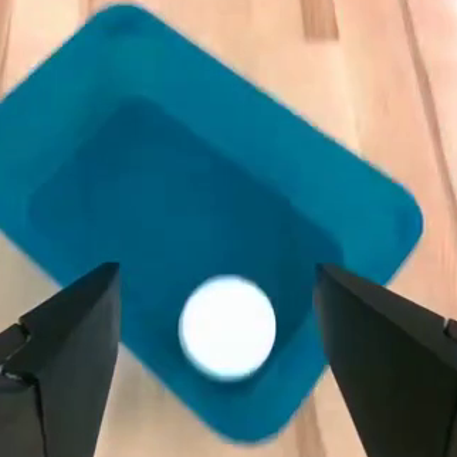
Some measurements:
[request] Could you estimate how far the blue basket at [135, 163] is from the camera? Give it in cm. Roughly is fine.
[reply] 28
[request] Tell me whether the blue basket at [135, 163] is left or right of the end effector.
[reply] left
